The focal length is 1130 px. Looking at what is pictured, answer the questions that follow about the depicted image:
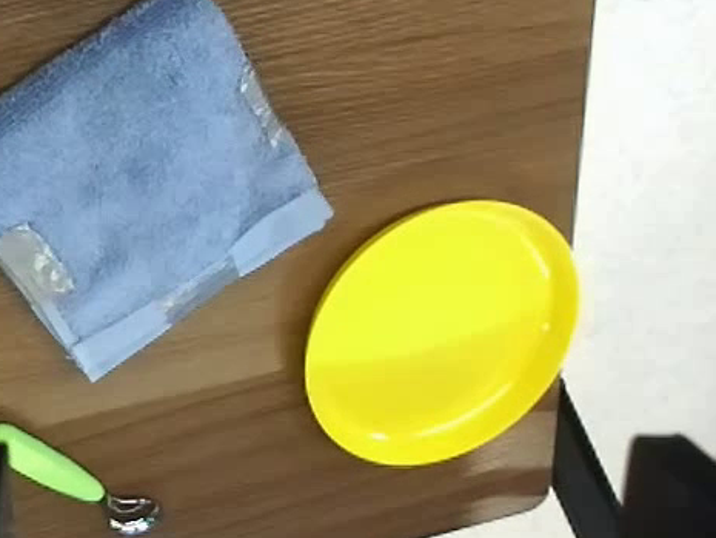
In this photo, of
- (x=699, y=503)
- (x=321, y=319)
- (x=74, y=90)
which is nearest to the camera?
(x=699, y=503)

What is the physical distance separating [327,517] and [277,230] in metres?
0.232

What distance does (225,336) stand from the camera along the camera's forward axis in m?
0.681

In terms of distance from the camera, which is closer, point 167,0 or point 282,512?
point 167,0

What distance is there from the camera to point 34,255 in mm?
593

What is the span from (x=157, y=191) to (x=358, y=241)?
0.136 metres

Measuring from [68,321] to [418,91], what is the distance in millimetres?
235

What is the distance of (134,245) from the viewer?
61.9cm

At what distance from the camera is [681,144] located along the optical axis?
159.2 centimetres

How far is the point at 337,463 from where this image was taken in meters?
0.759

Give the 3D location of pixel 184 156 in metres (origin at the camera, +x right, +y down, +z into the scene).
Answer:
(-0.093, -0.061, 0.608)

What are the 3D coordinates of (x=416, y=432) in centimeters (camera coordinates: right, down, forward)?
(3.7, 10.9, 76.8)

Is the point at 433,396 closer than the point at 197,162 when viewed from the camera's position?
No

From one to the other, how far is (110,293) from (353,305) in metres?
0.156

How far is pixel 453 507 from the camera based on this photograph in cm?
82.1

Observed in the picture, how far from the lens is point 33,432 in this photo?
0.654 m

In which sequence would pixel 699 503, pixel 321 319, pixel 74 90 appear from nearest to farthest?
pixel 699 503 → pixel 74 90 → pixel 321 319

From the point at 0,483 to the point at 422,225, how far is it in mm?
564

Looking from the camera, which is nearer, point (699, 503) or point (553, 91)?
point (699, 503)

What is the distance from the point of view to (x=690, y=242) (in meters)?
1.680

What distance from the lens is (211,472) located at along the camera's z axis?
2.364 ft

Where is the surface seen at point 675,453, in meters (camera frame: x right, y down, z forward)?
(0.041, 0.025, 0.161)
